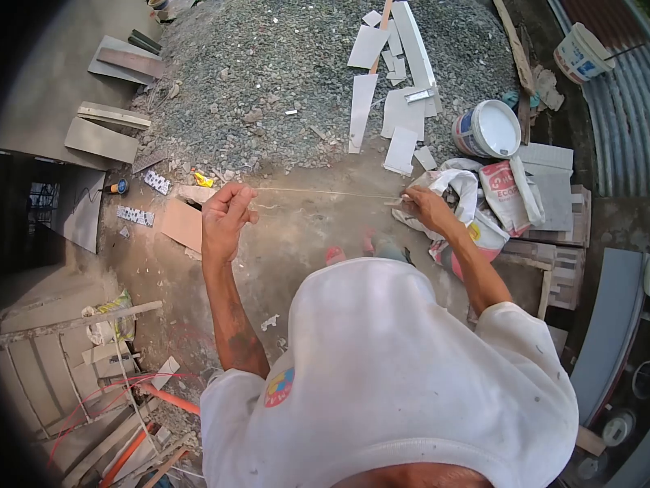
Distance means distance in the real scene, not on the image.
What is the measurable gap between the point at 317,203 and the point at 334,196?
10.3 centimetres

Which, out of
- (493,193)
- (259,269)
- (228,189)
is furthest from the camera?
(259,269)

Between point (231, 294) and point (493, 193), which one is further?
point (493, 193)

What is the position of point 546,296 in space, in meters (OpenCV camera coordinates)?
(1.166, 0.282, 0.920)

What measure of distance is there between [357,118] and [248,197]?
4.010 ft

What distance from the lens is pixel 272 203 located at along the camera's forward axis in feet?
4.674

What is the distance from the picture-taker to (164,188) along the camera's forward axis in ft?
4.423

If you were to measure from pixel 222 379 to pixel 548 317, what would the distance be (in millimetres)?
1488

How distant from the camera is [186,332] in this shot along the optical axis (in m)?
1.465

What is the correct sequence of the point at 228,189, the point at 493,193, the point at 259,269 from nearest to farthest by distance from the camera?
the point at 228,189, the point at 493,193, the point at 259,269

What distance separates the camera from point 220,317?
0.346m

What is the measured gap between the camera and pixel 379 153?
139.1 centimetres

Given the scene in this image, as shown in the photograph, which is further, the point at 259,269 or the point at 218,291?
the point at 259,269

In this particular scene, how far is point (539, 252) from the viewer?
1006mm

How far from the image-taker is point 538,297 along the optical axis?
3.151 ft

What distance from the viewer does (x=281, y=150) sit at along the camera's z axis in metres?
1.362

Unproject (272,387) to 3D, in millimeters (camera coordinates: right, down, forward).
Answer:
(-64, 159, 246)

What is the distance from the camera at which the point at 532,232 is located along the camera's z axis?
107.4 centimetres

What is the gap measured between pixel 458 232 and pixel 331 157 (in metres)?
1.097

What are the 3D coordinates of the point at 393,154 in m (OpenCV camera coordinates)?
(0.395, -0.531, 1.370)

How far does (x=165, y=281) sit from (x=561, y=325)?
245.2 centimetres

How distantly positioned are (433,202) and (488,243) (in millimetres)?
853
